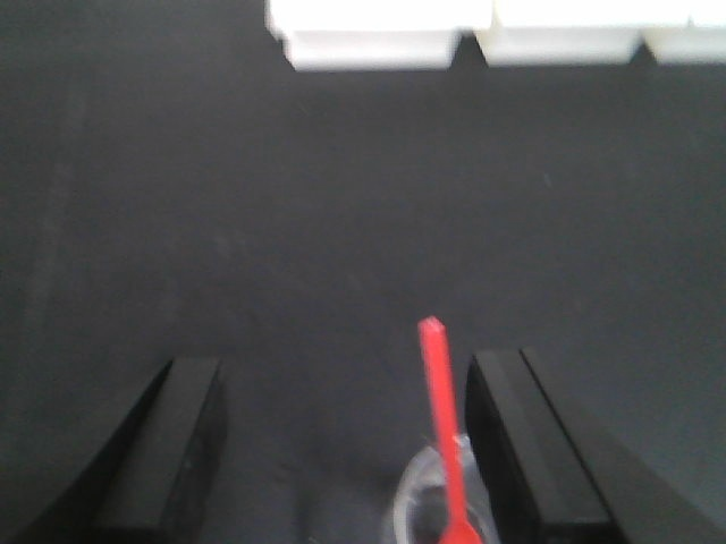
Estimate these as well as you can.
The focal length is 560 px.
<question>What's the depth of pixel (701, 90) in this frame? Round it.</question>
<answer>The z-distance from the camera to pixel (701, 90) is 19 inches.</answer>
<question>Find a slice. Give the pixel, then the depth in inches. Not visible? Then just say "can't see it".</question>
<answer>can't see it</answer>
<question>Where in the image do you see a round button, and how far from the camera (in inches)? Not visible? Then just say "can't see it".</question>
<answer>can't see it</answer>
